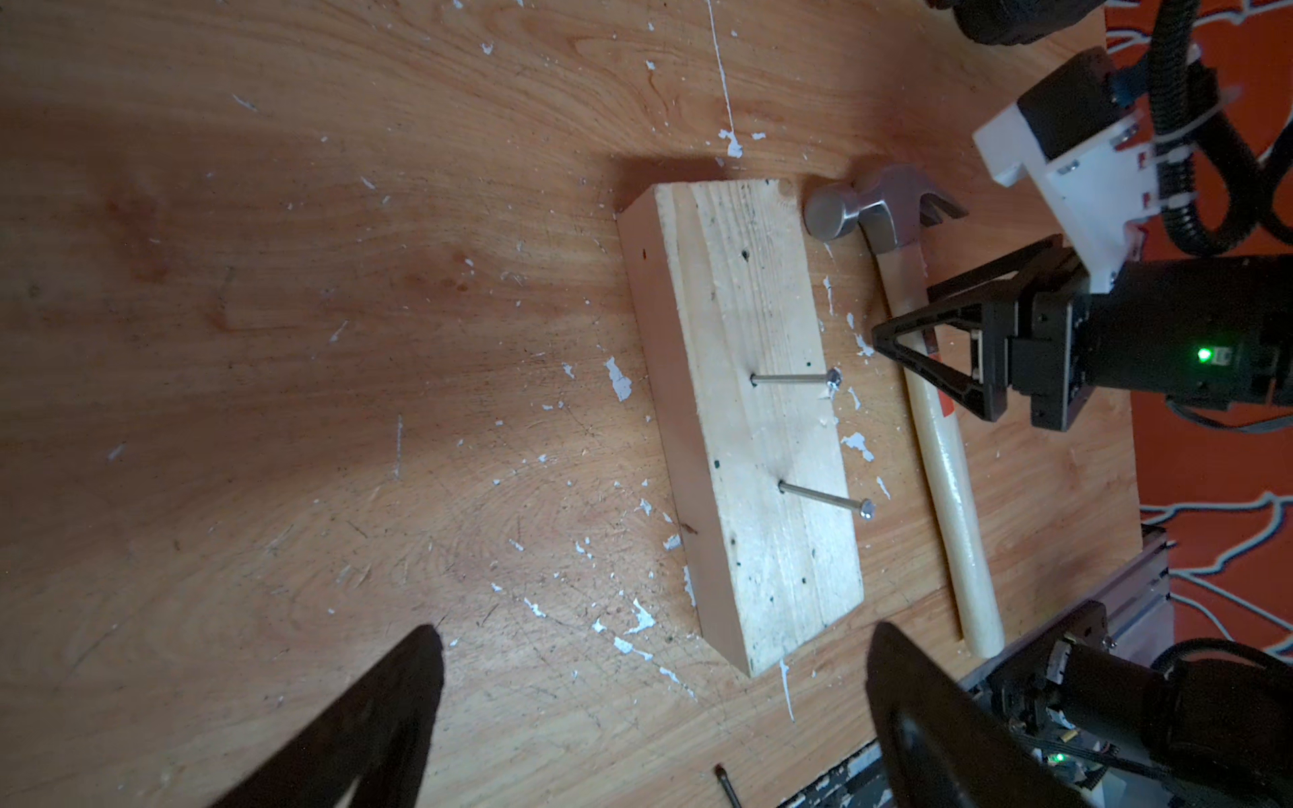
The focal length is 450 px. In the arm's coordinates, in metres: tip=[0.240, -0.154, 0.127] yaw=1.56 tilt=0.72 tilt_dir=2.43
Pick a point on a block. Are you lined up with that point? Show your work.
Block: pixel (756, 421)
Spot straight below the gripper: (524, 533)
Gap right in the picture ≈ 0.092 m
Gap up in the picture ≈ 0.044 m
Picture right, in the arm's axes = (cos(yaw), sin(yaw)) = (cos(1.56), sin(1.56)) = (0.011, 1.000)
Picture up, in the arm's axes = (-sin(yaw), cos(yaw)) = (-1.000, 0.011)
Move = gap right × picture right + gap up × picture up = 0.092 × (0.011, 1.000) + 0.044 × (-1.000, 0.011) = (-0.043, 0.092) m
New position = tip + move = (0.240, -0.154) + (-0.043, 0.092) = (0.197, -0.062) m
Length of the move = √((-0.043)² + 0.092²) = 0.102 m
Lined up (within 0.02 m)? 0.102 ≥ 0.02, so no
